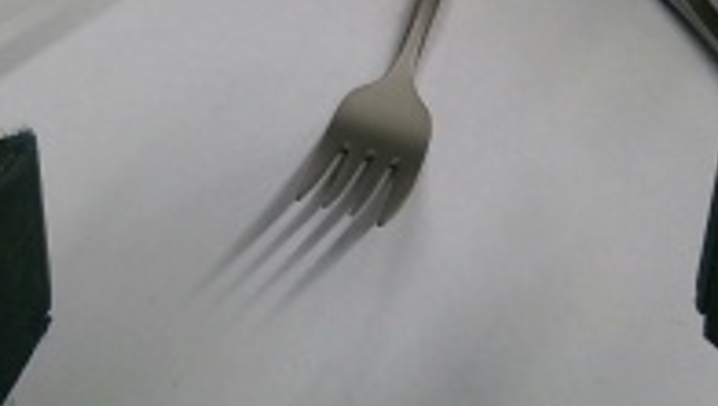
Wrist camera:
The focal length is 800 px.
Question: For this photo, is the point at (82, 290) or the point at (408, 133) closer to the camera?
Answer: The point at (82, 290)

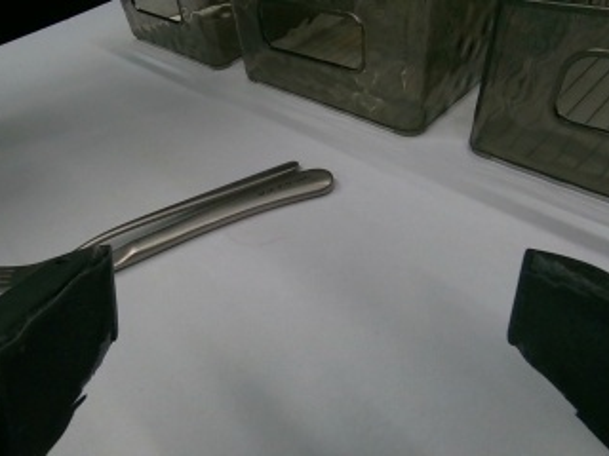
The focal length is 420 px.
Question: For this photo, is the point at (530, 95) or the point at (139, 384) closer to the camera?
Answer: The point at (139, 384)

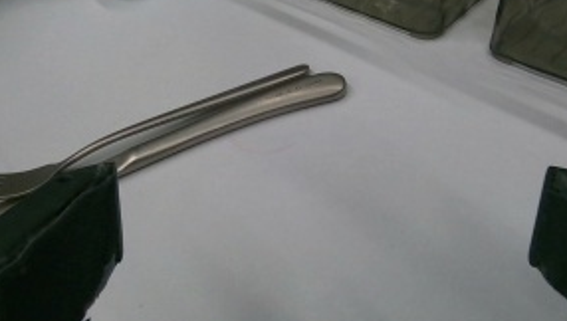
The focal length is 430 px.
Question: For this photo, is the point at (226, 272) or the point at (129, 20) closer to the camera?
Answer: The point at (226, 272)

